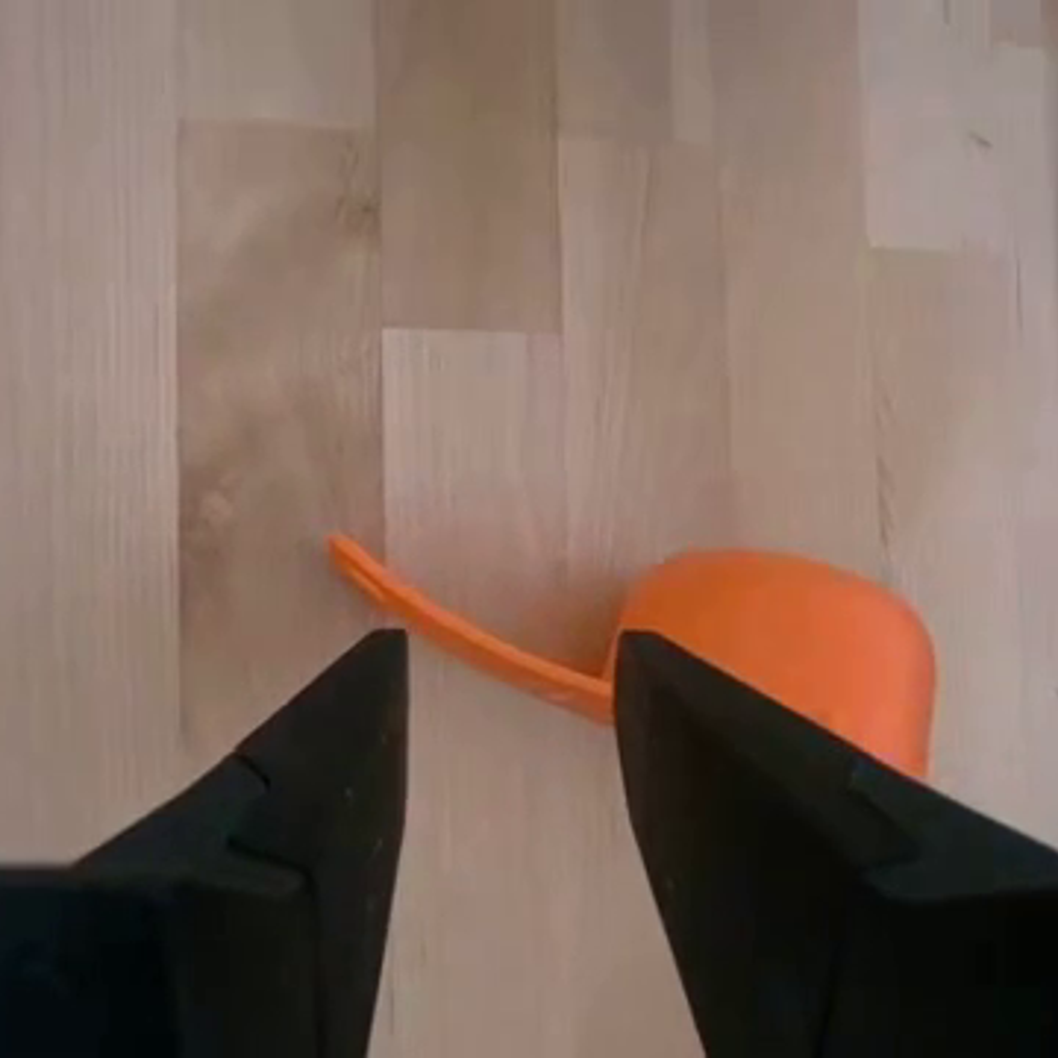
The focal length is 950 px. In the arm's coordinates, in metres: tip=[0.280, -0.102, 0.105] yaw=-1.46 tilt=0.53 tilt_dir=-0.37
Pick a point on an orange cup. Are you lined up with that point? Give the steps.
Orange cup: pixel (780, 653)
Where the gripper would land: (341, 659)
Gap right in the picture ≈ 0.077 m
Gap up in the picture ≈ 0.003 m
Picture right, in the arm's axes = (cos(yaw), sin(yaw)) = (cos(-1.46), sin(-1.46)) = (0.111, -0.994)
Picture up, in the arm's axes = (-sin(yaw), cos(yaw)) = (0.994, 0.111)
Move = gap right × picture right + gap up × picture up = 0.077 × (0.111, -0.994) + 0.003 × (0.994, 0.111) = (0.012, -0.076) m
Target = tip + move = (0.280, -0.102) + (0.012, -0.076) = (0.292, -0.178) m
Distance to move = √(0.012² + (-0.076)²) = 0.077 m
Lined up (within 0.02 m)? 0.077 ≥ 0.02, so no
